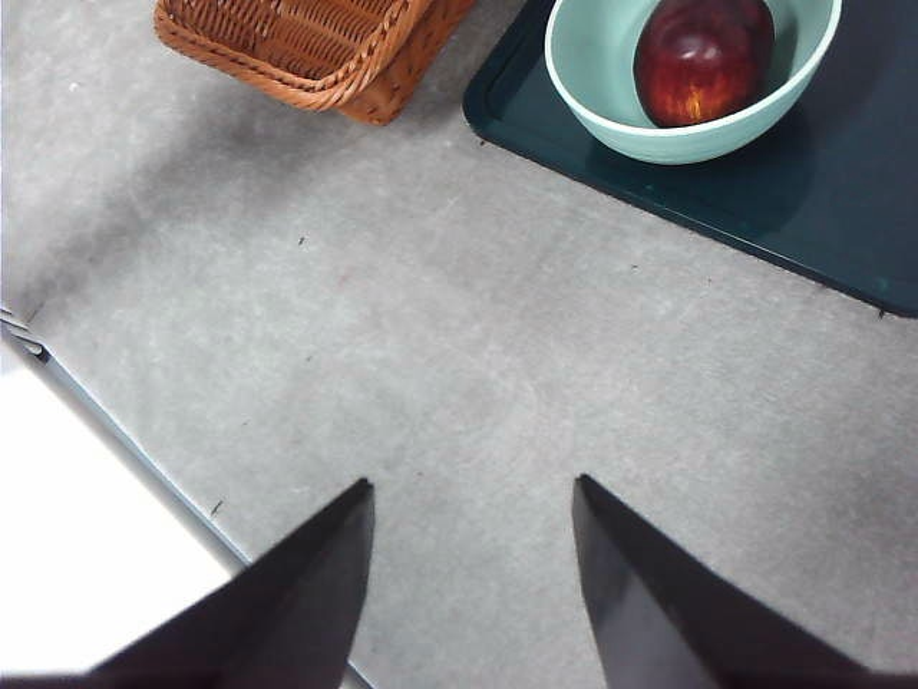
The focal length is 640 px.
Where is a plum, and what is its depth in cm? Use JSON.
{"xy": [702, 58], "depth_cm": 27.1}
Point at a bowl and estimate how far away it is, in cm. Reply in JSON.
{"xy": [603, 72], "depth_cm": 32.5}
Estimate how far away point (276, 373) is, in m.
0.360
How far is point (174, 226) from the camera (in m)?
0.427
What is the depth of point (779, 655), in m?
0.068
